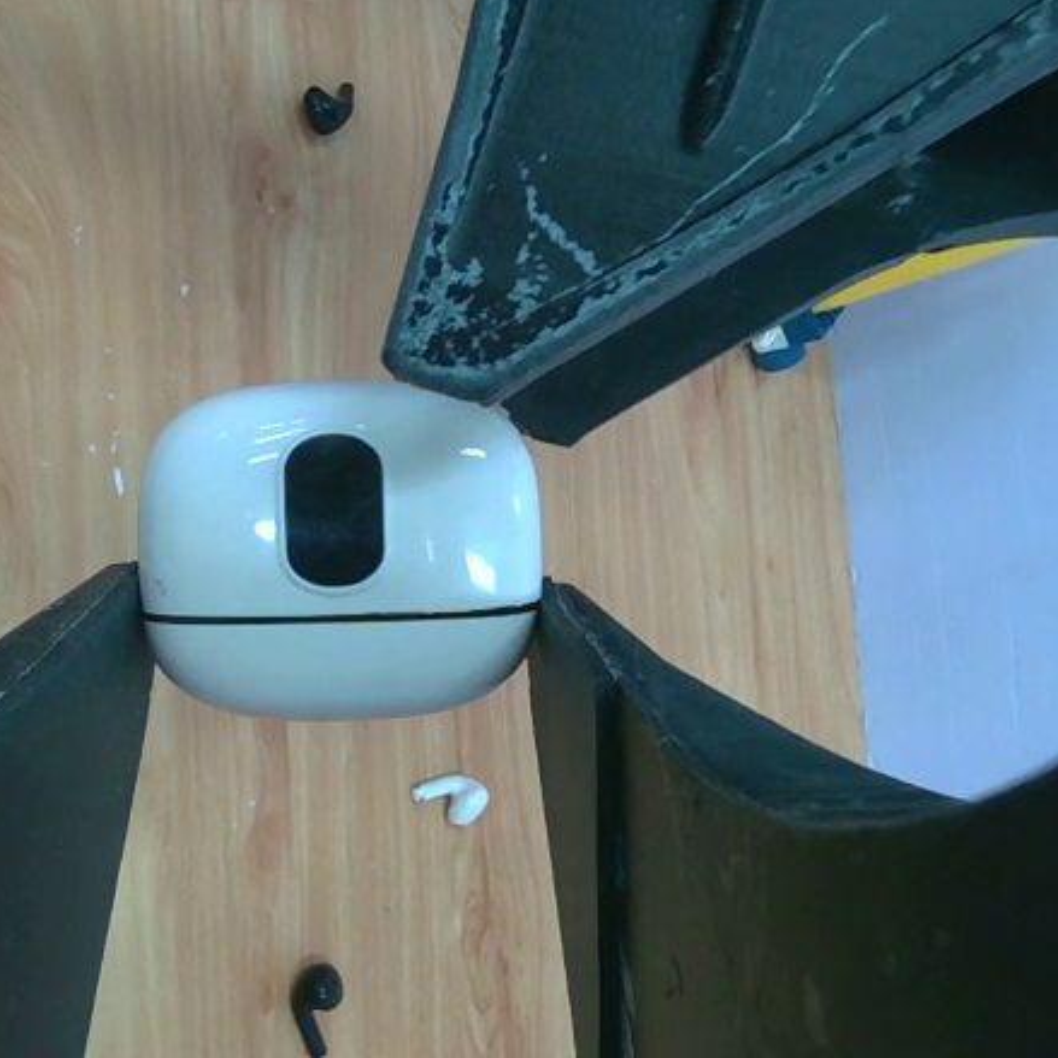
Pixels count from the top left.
Please report the distance between the lens and the black earbud located at (316,991).
[1] 343 millimetres [2] 205 millimetres
1
Could you tell me the width of the white charging case?
[1] 51 millimetres [2] 25 millimetres
1
Camera-to-white charging case range?
[1] 222 millimetres [2] 127 millimetres
2
